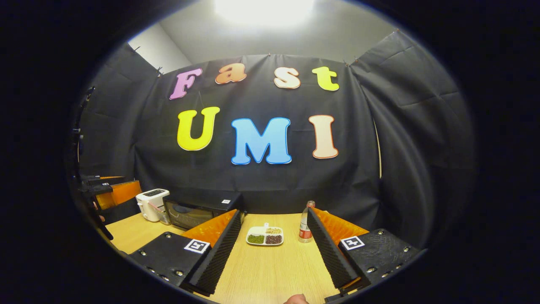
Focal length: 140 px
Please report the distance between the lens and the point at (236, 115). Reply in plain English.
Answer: Approximately 28.4 inches.
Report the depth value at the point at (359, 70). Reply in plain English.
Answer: 27.4 inches, roughly.
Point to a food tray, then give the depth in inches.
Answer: (265, 236), 18.4 inches
